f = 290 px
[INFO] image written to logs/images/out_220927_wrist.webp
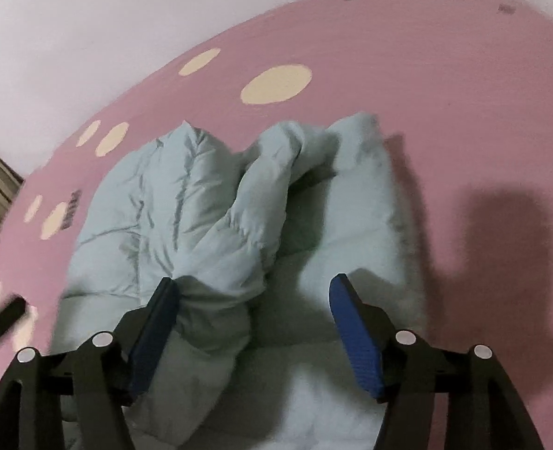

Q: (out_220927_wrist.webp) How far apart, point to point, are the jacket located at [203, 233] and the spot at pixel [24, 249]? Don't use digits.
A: Six hundred ninety-nine millimetres.
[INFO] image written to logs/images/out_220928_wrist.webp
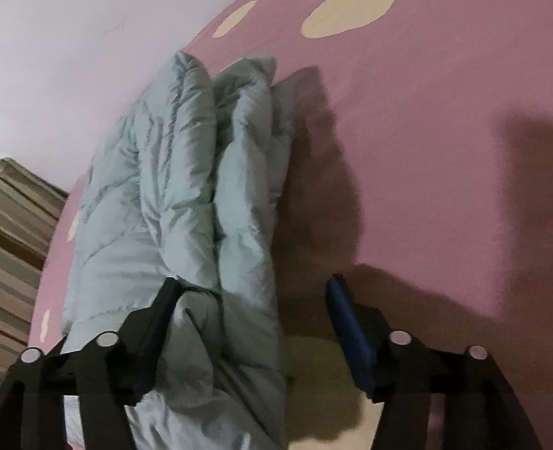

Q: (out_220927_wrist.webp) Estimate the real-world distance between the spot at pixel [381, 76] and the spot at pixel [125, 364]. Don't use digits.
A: Three hundred seventy millimetres.
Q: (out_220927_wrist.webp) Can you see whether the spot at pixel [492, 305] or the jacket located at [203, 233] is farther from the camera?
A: The spot at pixel [492, 305].
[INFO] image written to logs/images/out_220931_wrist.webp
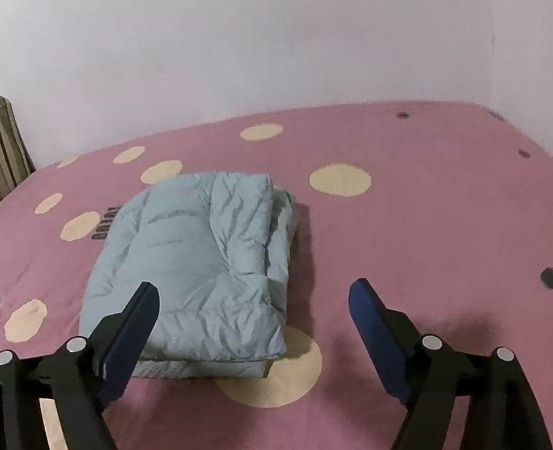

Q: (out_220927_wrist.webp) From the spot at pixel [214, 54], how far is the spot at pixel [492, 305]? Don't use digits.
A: Six hundred fifty-one millimetres.
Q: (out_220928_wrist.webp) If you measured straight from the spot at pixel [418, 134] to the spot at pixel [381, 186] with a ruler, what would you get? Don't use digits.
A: Thirty-six millimetres.
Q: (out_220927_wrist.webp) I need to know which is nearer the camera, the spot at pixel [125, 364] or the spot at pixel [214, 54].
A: The spot at pixel [125, 364].
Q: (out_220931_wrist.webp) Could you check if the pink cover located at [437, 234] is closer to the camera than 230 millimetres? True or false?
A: False.
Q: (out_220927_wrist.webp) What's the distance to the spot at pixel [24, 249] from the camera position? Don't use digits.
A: Five hundred millimetres.
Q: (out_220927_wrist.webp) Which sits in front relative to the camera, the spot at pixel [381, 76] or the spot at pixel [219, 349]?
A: The spot at pixel [219, 349].
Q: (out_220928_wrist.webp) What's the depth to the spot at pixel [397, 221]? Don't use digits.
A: One hundred twenty-five millimetres.
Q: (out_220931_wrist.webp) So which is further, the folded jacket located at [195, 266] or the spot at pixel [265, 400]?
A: The folded jacket located at [195, 266].
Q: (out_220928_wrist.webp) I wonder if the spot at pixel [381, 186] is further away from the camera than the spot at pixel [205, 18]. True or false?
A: False.
